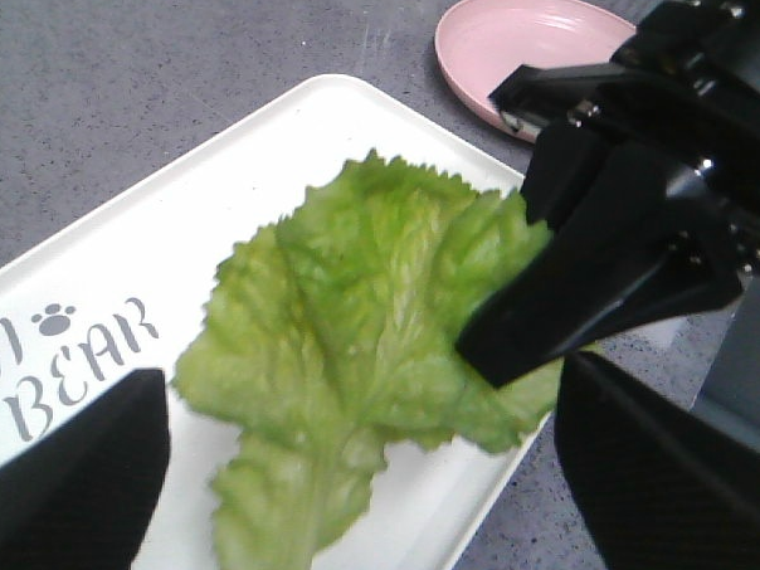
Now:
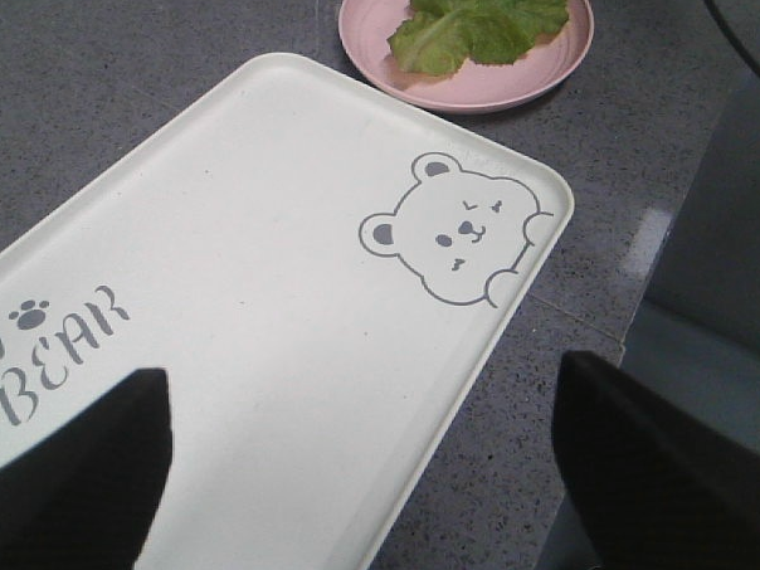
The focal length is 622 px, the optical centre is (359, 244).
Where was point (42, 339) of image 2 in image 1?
[64, 348]
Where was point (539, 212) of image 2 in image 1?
hidden
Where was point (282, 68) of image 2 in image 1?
[340, 90]
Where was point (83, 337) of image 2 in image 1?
[108, 352]
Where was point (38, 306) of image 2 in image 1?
[63, 311]
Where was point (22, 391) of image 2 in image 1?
[36, 404]
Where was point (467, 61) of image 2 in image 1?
hidden
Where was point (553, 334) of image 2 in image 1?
hidden
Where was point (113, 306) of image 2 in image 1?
[143, 321]
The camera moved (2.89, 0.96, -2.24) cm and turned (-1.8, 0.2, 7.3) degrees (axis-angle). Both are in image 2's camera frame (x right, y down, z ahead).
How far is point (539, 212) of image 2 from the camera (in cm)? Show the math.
Match in image 1: hidden, so can't triangulate
Estimated depth: about 41.3 cm
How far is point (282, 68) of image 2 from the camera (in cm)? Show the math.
Match in image 1: (340, 90)
Lens distortion: small
Without the rotation = (340, 90) rotated by (1.8, -0.2, -7.3) degrees = (317, 73)
Parallax in x = 317 - 282 = 35 px
Pixels from centre = 317 - 359 = -42 px
Depth = (focal length * move right - pixels from centre * move ahead) / parallax = (622 * 2.89 - (-42) * (-2.24)) / 35 = (1797.58 - 94.08) / 35 = 1703.5 / 35 = 48.7 cm
